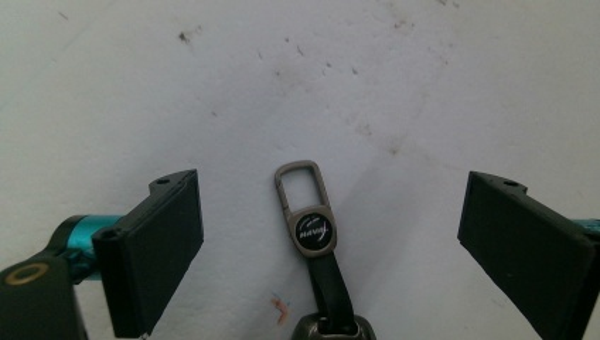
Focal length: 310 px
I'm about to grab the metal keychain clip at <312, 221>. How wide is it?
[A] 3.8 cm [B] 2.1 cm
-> [B] 2.1 cm
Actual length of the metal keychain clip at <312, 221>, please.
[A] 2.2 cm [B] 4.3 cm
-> [B] 4.3 cm
